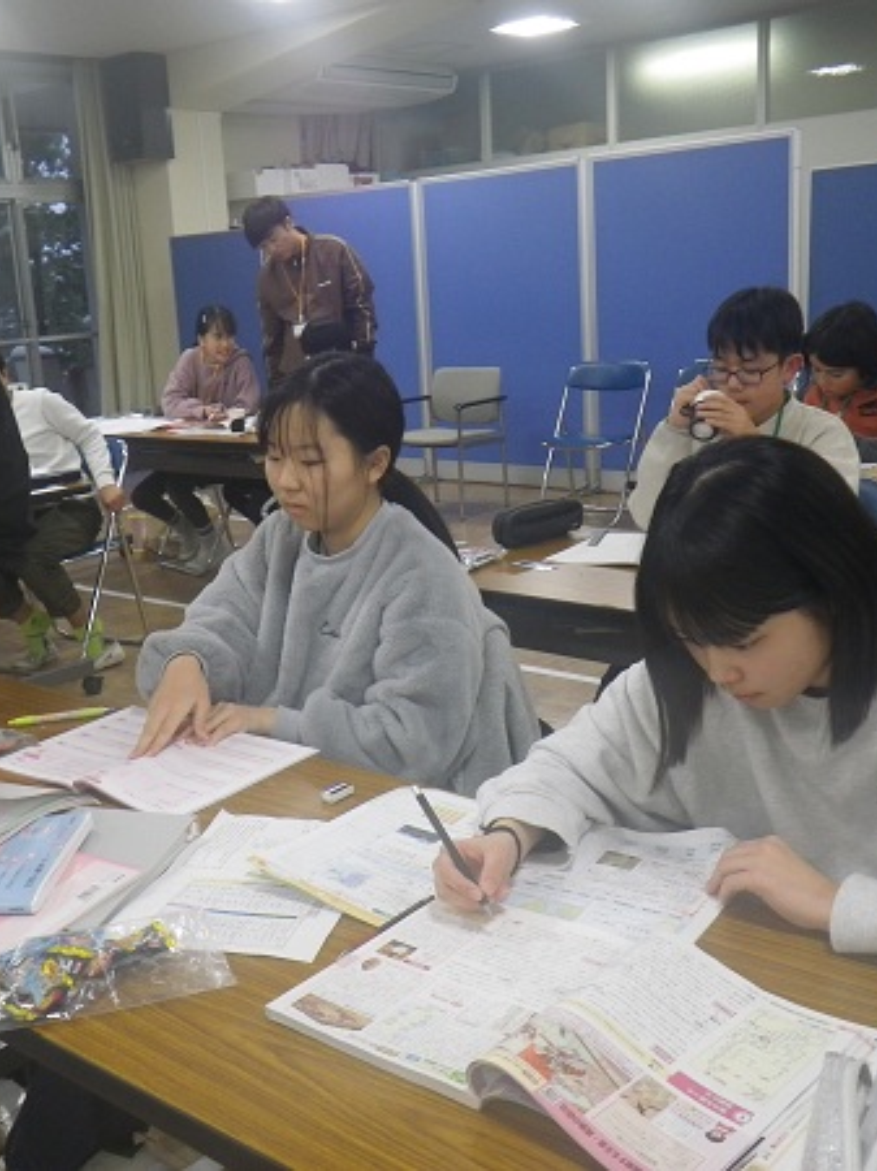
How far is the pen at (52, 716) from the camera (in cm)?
179.3
